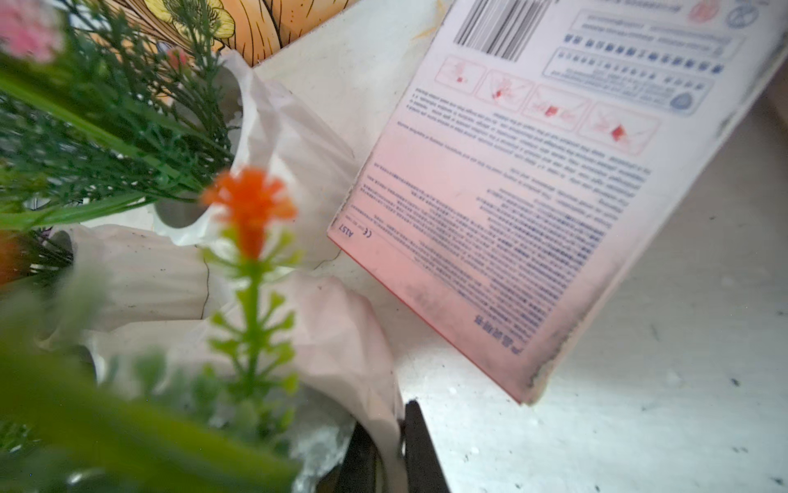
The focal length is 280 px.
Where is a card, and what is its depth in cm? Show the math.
Location: (533, 180)
Edges: (433, 40), (671, 215)
Size in pixels = √((671 - 433)² + (215 - 40)²) = 295 px
True size ≈ 10.2 cm
Depth = focal length × true size / size in pixels = 280 × 10.2 / 295 = 9.7 cm
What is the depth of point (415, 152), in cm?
11.3
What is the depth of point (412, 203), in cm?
11.1
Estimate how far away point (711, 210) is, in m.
0.104
